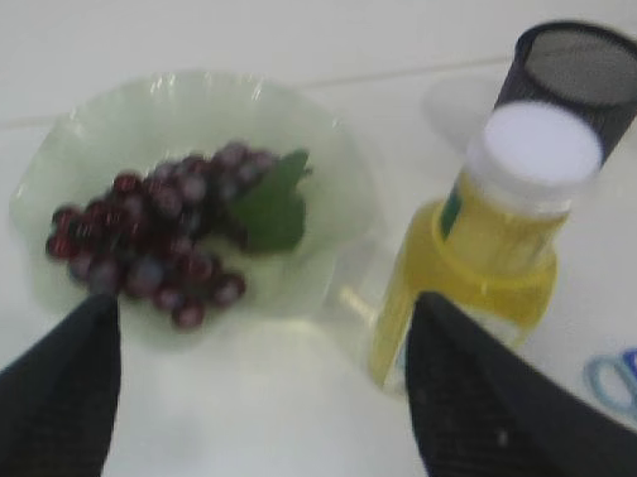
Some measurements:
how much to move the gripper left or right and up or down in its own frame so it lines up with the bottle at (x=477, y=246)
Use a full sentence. The alignment correction needed for the bottle at (x=477, y=246) in the gripper's own frame is 0.084 meters right and 0.041 meters down.
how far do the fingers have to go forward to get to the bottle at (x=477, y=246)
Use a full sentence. To be level with the bottle at (x=477, y=246), the gripper must still advance 0.116 meters.
